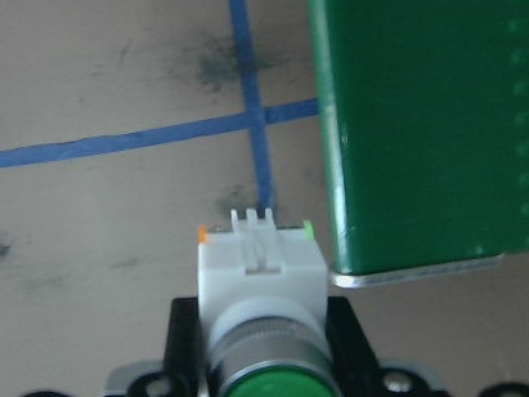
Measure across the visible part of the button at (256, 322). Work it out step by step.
Actual span ≈ 2.9 cm
Opposite edges: (201, 328), (325, 315)
Span in the image = √((325 - 201)² + (328 - 315)²) = 125 px
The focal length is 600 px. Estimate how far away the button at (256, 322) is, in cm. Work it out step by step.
Depth = focal length · actual span / span in the image = 600 · 2.9 / 125 = 13.9 cm
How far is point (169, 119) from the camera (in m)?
0.35
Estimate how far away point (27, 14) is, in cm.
34.3
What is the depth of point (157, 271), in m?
0.37
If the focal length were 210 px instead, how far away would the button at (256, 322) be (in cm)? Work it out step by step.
Depth = focal length · actual span / span in the image = 210 · 2.9 / 125 = 4.9 cm
